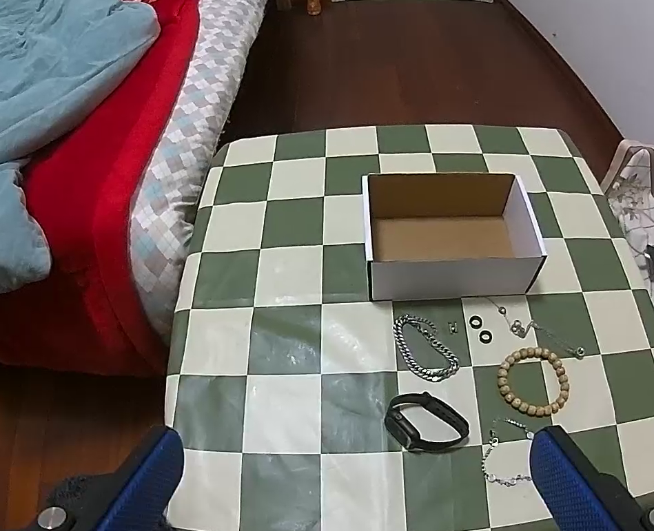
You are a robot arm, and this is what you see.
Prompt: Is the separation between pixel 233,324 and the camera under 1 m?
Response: Yes.

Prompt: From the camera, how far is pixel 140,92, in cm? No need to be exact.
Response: 69 cm.

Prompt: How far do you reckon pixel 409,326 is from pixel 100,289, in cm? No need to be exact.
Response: 42 cm.

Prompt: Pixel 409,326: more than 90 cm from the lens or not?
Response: No.

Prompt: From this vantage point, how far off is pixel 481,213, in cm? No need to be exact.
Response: 49 cm.

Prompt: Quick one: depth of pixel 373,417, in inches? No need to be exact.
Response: 15 in.

